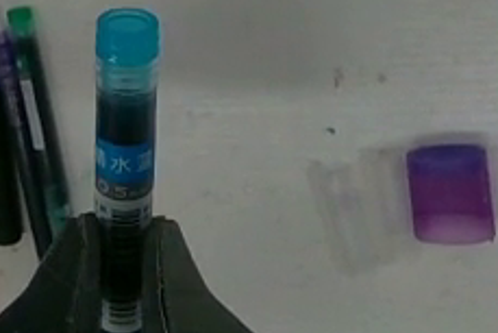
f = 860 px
Tell me how wide the purple cap located at (449, 175) is. Report lengths in m. Answer in JSON.
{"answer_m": 0.026}
which one is more distant the purple cap located at (449, 175) or the green pen located at (48, 164)
Answer in JSON.
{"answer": "green pen"}
